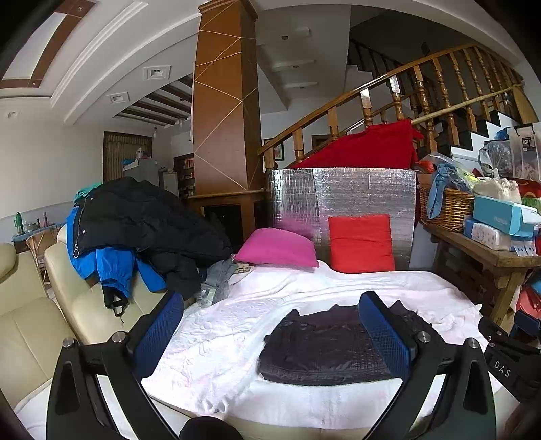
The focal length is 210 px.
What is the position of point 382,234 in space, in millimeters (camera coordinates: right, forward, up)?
(694, 1131, -12)

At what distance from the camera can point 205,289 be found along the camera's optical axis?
85.2 cm

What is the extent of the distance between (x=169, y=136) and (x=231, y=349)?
6016mm

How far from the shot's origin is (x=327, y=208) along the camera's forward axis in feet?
4.29

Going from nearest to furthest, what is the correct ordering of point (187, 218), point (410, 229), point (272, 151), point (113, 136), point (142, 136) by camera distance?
point (187, 218) < point (410, 229) < point (272, 151) < point (113, 136) < point (142, 136)

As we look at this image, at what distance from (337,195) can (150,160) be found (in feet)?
13.67

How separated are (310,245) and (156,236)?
2.488 ft

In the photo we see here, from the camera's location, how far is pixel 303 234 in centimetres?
139.3

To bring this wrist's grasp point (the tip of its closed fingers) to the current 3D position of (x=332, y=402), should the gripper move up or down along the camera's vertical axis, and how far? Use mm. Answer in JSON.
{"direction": "down", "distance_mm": 362}

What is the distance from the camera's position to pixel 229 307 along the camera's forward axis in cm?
83.2

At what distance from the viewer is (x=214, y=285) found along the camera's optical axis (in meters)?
0.87

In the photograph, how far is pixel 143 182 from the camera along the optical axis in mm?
763

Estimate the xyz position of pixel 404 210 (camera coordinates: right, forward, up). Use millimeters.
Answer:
(878, 1131, 140)

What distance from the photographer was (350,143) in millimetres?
1180

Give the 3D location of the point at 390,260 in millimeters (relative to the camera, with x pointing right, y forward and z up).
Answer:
(706, 1050, -164)

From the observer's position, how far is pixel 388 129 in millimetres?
1080

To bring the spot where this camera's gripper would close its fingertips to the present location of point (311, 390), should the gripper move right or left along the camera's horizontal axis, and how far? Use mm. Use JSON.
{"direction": "right", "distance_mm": 104}

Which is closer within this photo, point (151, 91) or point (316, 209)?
point (316, 209)

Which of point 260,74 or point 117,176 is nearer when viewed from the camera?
point 260,74

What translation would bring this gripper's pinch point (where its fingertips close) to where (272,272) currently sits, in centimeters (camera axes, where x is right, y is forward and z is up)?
(1.8, 85.5, -16.0)

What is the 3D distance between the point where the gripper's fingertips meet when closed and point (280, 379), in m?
0.42

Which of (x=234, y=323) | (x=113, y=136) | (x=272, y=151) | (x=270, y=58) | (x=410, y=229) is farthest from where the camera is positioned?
(x=113, y=136)

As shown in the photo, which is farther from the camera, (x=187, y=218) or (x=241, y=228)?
(x=241, y=228)

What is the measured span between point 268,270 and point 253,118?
3.325 feet

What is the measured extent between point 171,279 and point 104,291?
0.27 metres

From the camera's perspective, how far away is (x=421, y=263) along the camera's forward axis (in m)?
1.18

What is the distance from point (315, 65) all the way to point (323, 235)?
314.4 centimetres
